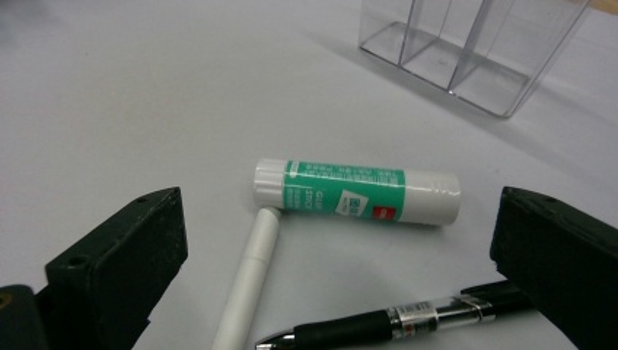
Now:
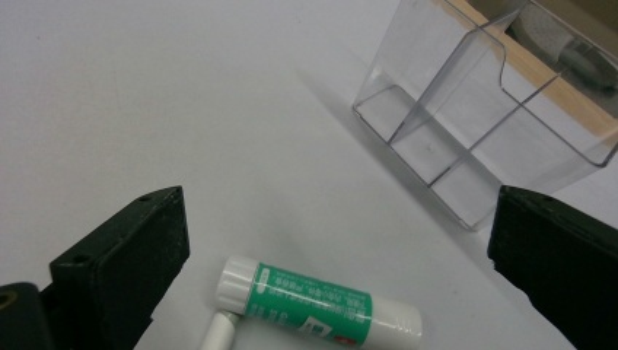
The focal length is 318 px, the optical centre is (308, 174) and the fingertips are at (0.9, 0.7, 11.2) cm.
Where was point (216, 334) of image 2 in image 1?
[261, 226]
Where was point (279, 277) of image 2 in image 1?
[308, 164]
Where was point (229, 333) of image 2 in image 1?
[273, 224]
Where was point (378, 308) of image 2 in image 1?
[411, 177]
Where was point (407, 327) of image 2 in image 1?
[444, 188]
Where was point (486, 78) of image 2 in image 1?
out of view
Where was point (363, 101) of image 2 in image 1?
[367, 40]
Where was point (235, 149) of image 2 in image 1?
[256, 96]
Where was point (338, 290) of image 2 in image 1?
[368, 167]
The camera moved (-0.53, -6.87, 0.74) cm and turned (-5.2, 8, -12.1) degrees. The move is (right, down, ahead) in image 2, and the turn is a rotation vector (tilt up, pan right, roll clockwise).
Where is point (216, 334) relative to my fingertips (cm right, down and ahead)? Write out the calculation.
Match in image 1: (261, 226)
Lens distortion: small
Corrected for the turn = (261, 226) rotated by (5.2, -8, 12.1) degrees = (208, 182)
Parallax in y = 182 - 334 = -152 px
Pixels from centre = 182 - 174 = 8 px
Depth = (focal length × move down - pixels from centre × move ahead) / parallax = (318 × (-6.87) - 8 × 0.74) / (-152) = (-2184.66 - 5.92) / (-152) = -2190.58 / (-152) = 14.4 cm
Right of the camera = (x - centre x) × depth / focal length = (216 - 308) × 14.4 / 318 = -4.2 cm
Down from the camera = (y - centre y) × depth / focal length = (334 - 174) × 14.4 / 318 = 7.2 cm
From the fingertips = (right, down, depth) - fingertips = (-4.2, 7.2, 14.4) - (0.9, 0.7, 11.2) = (-5.1, 6.5, 3.2) cm
Between the fingers? no
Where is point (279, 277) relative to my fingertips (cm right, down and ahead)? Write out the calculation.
Match in image 1: (308, 164)
Lens distortion: small
Corrected for the turn = (308, 164) rotated by (5.2, -8, 12.1) degrees = (269, 130)
Parallax in y = 130 - 277 = -147 px
Pixels from centre = 130 - 174 = -44 px
Depth = (focal length × move down - pixels from centre × move ahead) / parallax = (318 × (-6.87) - (-44) × 0.74) / (-147) = (-2184.66 - (-32.56)) / (-147) = -2152.1 / (-147) = 14.6 cm
Right of the camera = (x - centre x) × depth / focal length = (279 - 308) × 14.6 / 318 = -1.3 cm
Down from the camera = (y - centre y) × depth / focal length = (277 - 174) × 14.6 / 318 = 4.7 cm
From the fingertips = (right, down, depth) - fingertips = (-1.3, 4.7, 14.6) - (0.9, 0.7, 11.2) = (-2.2, 4.0, 3.4) cm
Between the fingers? no
